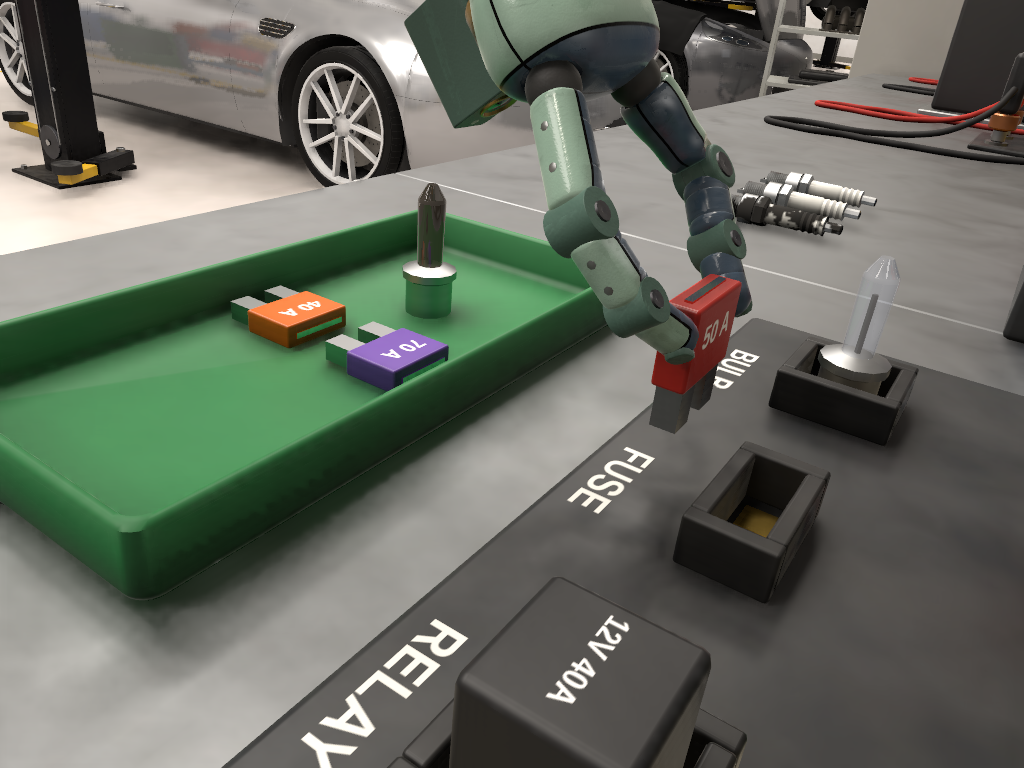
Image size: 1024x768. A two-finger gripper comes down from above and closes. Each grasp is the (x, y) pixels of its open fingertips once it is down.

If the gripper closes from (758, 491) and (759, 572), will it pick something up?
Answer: No

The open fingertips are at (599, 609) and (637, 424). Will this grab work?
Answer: No

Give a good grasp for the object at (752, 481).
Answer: [[666, 490], [847, 569]]

